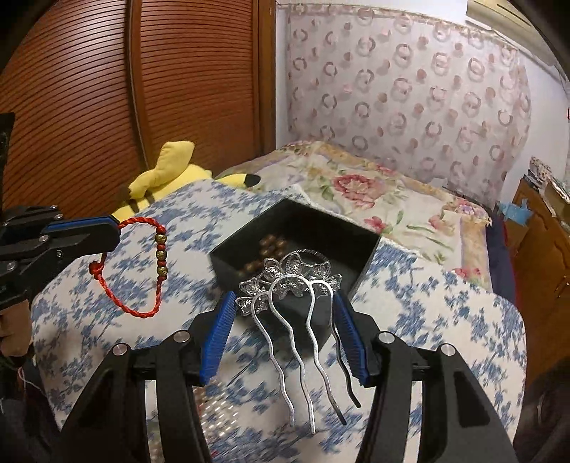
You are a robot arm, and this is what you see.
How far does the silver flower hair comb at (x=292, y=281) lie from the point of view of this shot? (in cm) 12.3 centimeters.
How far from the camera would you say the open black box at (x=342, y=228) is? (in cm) 24.2 centimeters.
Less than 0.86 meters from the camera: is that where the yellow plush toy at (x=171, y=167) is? Yes.
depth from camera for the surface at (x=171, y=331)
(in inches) 7.6 inches.
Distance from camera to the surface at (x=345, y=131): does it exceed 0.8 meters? Yes.
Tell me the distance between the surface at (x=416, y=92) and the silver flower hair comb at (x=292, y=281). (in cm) 196.5 centimeters.
